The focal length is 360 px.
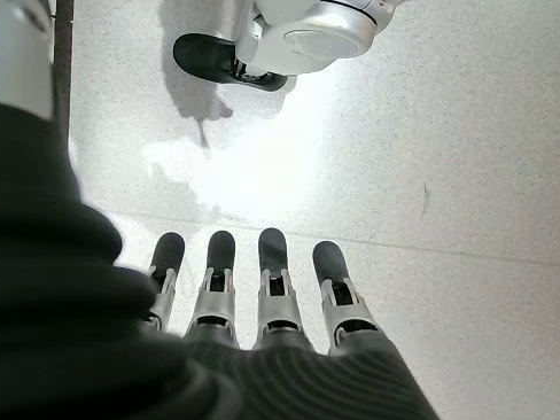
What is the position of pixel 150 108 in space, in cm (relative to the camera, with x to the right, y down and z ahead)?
(-20.6, -16.4, 54.8)

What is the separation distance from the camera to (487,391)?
2.561 ft

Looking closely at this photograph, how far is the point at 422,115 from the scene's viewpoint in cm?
62.6

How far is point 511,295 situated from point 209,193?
1.857 feet

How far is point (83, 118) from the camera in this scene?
53.2 centimetres

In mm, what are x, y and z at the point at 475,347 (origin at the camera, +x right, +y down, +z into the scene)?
(345, 240, 754)

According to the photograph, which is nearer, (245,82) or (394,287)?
(245,82)

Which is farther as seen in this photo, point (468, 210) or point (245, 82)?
point (468, 210)

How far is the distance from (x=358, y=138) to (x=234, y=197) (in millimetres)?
230

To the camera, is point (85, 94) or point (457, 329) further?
point (457, 329)

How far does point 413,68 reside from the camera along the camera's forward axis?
603 millimetres

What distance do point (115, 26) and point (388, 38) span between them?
0.428 metres

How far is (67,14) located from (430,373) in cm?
86.3

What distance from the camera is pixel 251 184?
1.997 ft

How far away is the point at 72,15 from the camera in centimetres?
49.3

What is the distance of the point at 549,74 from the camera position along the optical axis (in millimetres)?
645

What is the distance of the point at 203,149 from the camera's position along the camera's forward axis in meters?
0.579

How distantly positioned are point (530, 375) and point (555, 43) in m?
0.590

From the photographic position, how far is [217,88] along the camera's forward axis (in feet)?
1.836

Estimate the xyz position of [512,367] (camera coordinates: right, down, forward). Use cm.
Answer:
(41.5, 28.0, 77.6)

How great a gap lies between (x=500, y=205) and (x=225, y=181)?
47.3 centimetres
